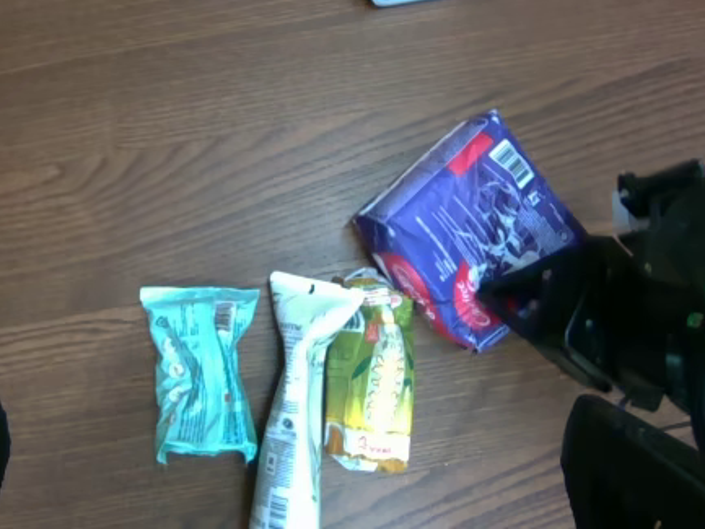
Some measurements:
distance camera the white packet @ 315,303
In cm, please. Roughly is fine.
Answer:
37 cm
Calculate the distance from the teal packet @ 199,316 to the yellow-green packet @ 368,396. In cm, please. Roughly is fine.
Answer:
13 cm
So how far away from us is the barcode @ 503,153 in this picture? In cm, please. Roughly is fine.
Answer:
37 cm
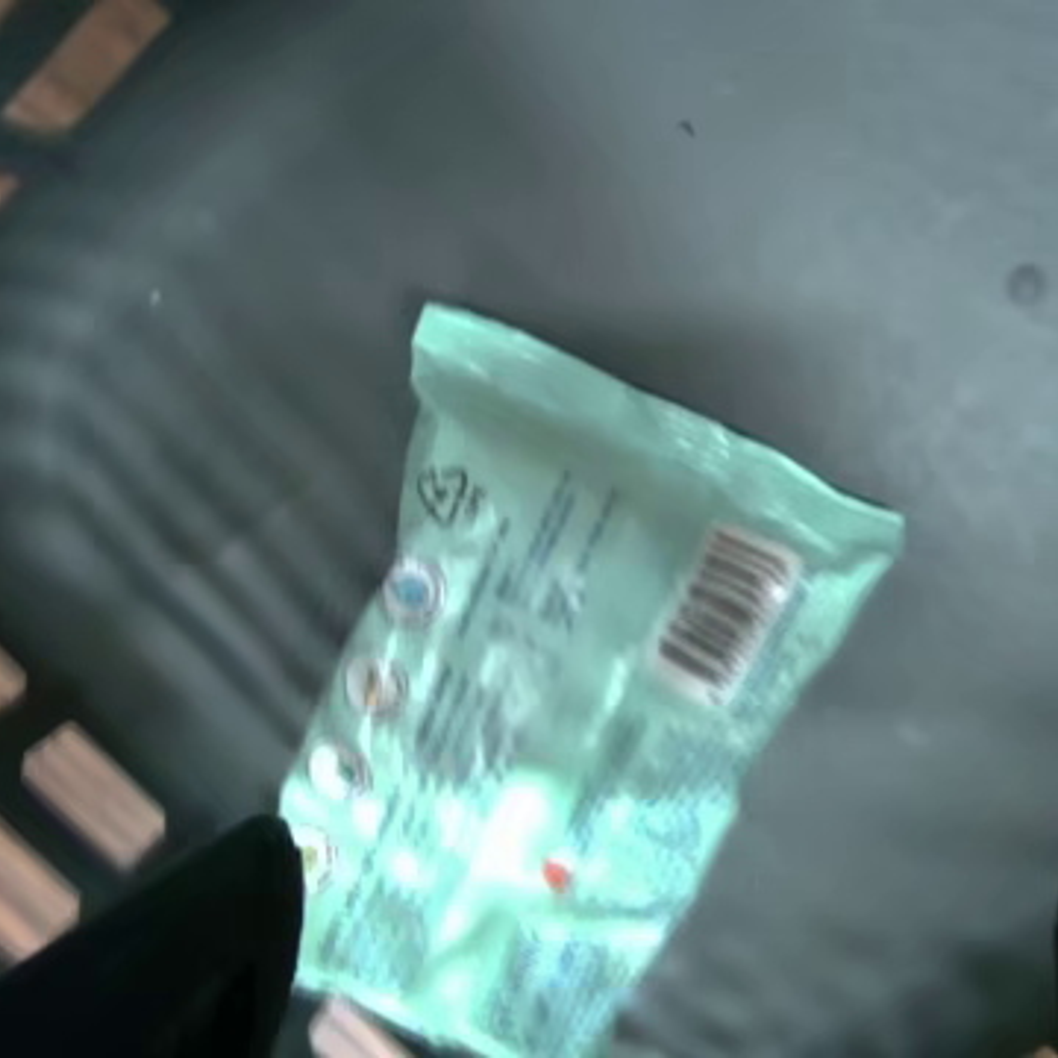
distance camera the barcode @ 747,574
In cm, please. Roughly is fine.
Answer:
16 cm
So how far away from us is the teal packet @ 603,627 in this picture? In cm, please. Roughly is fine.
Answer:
16 cm
